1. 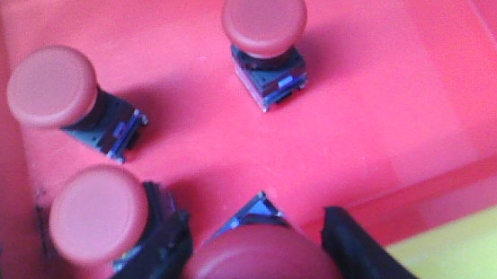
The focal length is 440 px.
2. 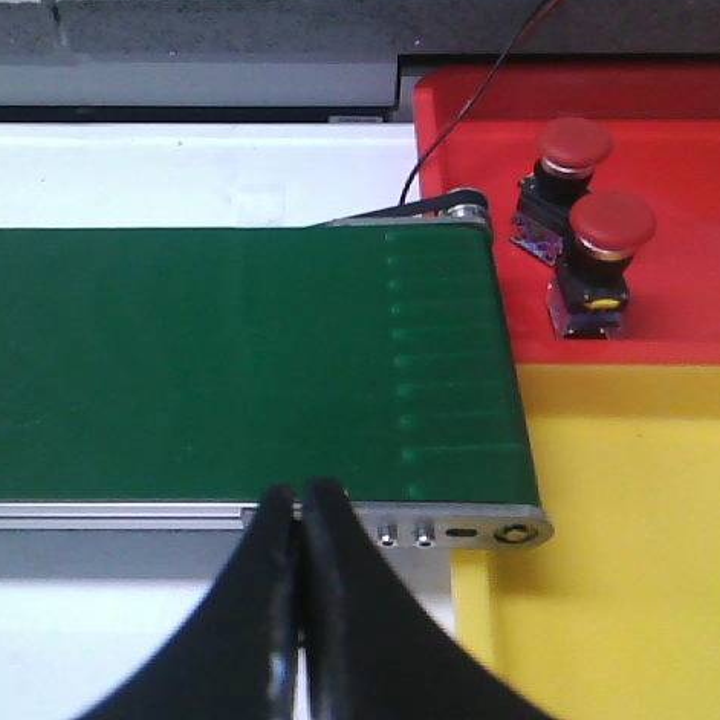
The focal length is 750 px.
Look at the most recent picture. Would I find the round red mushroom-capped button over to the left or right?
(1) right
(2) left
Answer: (1) right
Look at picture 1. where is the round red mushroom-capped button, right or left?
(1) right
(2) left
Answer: (2) left
